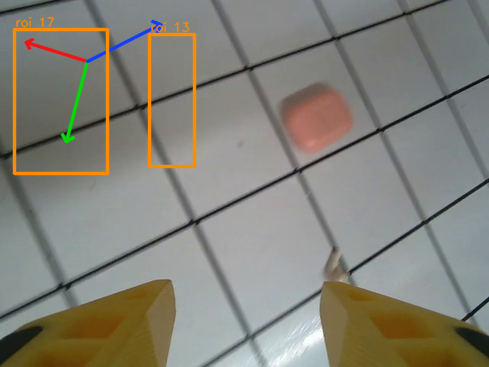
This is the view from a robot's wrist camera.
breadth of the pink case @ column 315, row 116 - 0.06 m
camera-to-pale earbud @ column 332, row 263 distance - 0.26 m
